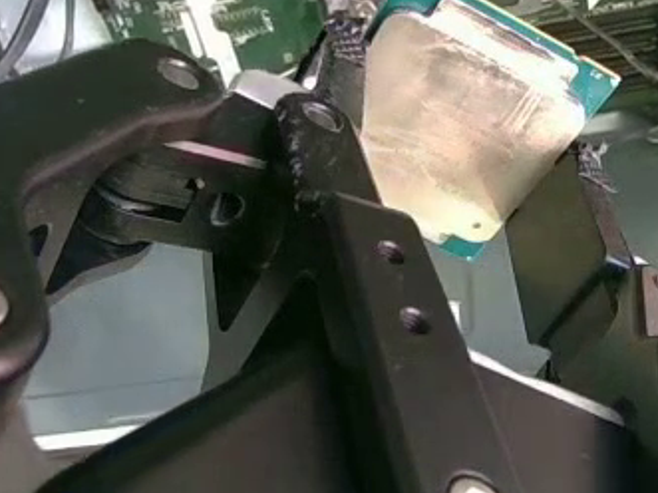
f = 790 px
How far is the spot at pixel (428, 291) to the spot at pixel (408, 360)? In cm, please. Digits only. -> 1.3
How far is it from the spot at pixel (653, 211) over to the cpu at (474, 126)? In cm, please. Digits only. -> 17.5
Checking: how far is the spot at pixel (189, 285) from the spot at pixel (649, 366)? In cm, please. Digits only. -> 24.2
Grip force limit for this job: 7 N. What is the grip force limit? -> The grip force limit is 7 N.
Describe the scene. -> Black mechanical gripper parts fill much of the view, with a metal-topped processor near the upper right. Behind them are green circuit boards and grey surfaces.
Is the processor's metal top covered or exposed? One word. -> Exposed
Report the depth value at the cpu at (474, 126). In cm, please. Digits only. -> 14.0
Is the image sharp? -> No, it looks somewhat soft and grainy, though the main shapes are clear.
